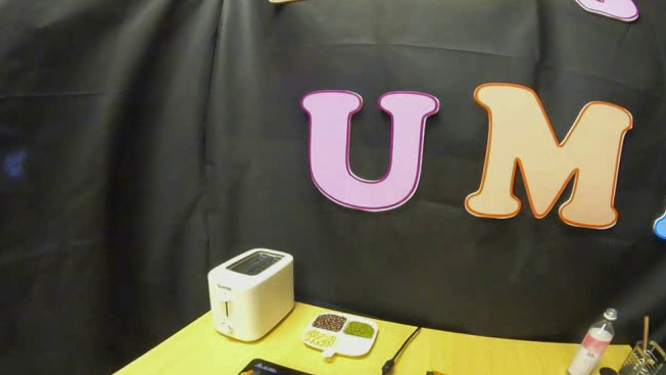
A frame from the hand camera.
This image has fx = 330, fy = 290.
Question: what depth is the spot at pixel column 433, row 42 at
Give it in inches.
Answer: Close to 22.5 inches.

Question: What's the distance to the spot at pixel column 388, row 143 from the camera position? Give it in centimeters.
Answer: Looks like 62.5 centimeters.

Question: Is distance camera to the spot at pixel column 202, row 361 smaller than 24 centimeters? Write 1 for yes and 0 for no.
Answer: 0

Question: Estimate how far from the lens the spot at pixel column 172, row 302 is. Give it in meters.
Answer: The spot at pixel column 172, row 302 sits about 0.798 meters away.

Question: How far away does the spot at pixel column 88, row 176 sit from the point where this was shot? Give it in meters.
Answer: Maybe 0.611 meters.

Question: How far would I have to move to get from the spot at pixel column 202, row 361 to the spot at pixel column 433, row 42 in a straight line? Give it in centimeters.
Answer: approx 84.3 centimeters

